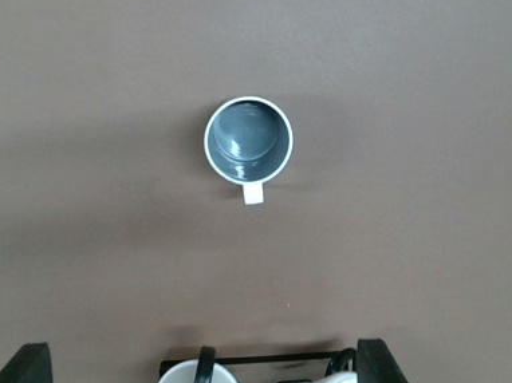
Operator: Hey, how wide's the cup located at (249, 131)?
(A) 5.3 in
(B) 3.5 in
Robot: (B)
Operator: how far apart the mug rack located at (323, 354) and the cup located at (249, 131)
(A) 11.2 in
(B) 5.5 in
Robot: (A)
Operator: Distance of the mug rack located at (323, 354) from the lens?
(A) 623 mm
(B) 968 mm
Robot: (A)
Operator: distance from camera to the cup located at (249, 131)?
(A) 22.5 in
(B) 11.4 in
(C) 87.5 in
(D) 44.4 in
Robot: (A)
